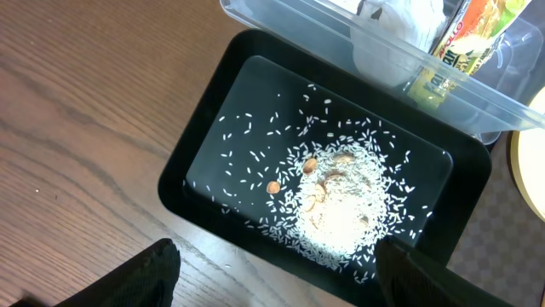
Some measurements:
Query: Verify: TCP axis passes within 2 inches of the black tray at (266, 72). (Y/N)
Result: Y
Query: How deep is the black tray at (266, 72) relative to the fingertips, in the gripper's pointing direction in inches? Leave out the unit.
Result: 9.0
